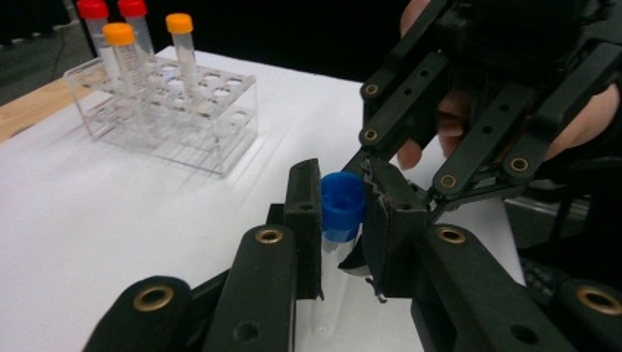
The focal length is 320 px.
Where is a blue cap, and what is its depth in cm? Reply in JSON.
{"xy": [342, 187], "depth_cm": 9.9}
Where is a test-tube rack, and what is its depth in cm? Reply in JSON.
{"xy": [201, 137], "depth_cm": 32.1}
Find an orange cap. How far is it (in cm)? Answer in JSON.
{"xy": [178, 19], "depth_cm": 27.8}
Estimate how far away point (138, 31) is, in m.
0.296
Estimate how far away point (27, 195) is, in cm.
27.1
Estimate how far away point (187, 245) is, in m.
0.249
